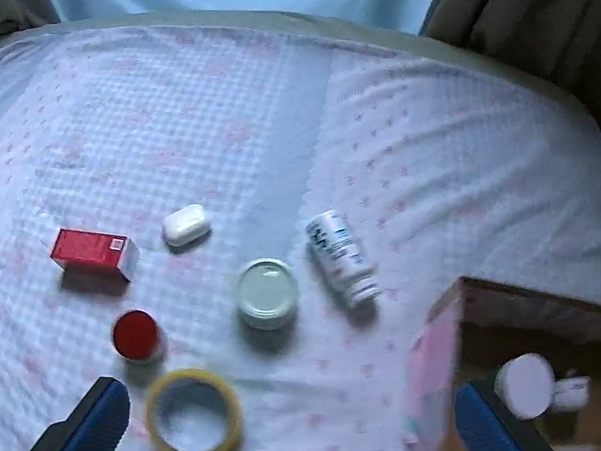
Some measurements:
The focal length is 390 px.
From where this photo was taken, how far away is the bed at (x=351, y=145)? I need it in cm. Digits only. 51.0
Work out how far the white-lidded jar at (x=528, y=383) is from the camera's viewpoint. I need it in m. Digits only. 0.329
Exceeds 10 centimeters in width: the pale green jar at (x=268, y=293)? No
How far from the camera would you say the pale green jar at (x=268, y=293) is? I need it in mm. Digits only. 392
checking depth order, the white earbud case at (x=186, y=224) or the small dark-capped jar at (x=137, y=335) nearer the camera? small dark-capped jar
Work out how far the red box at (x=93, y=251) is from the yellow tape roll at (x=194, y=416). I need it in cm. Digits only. 21.8
